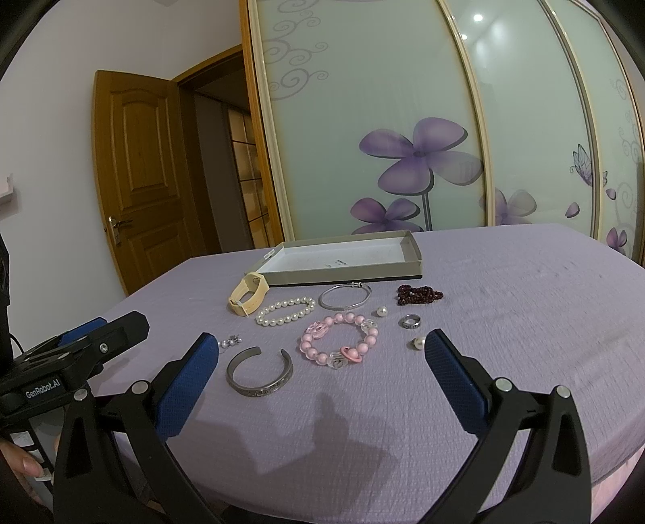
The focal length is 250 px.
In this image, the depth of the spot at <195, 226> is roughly 174.6 centimeters.
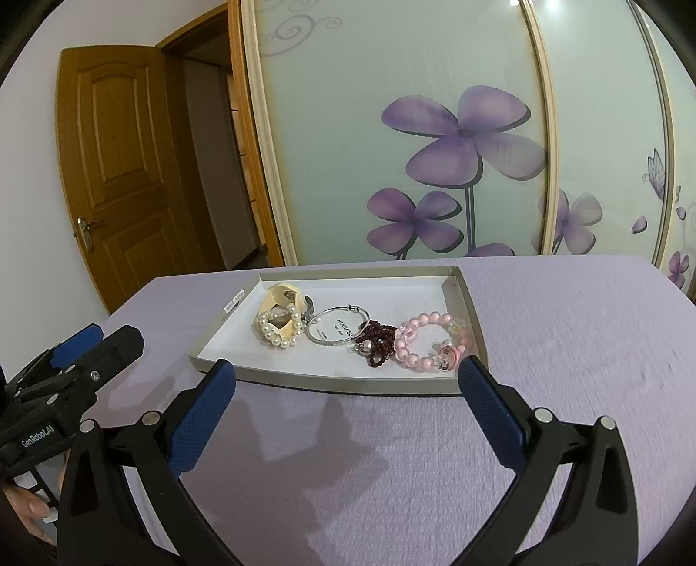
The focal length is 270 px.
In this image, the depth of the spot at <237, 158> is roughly 227.3 centimeters.
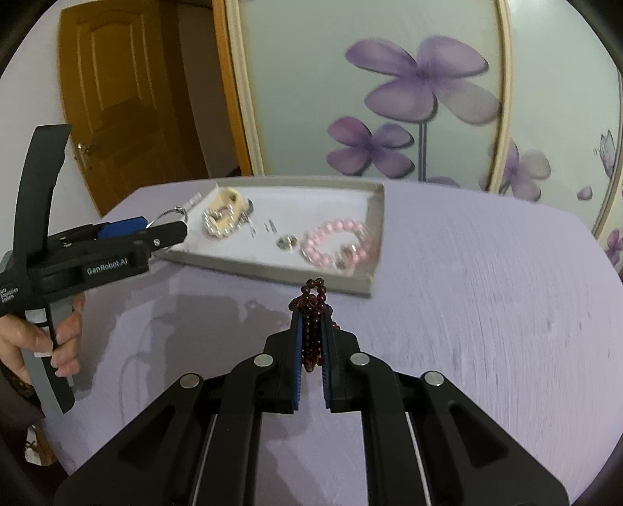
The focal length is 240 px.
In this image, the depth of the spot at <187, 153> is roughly 158.3 centimeters.
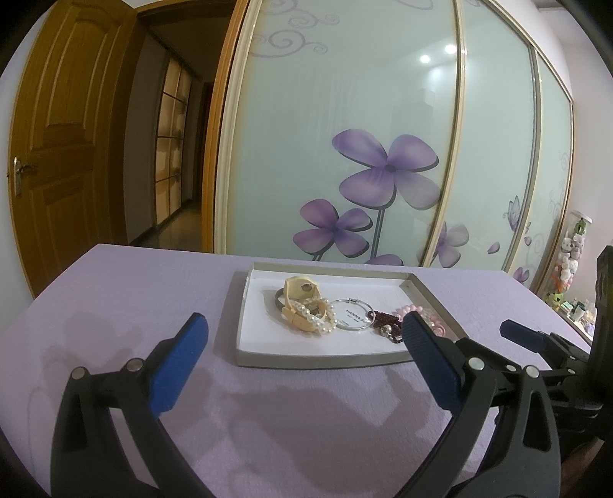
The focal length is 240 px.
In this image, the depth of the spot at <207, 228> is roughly 71.2 centimeters.
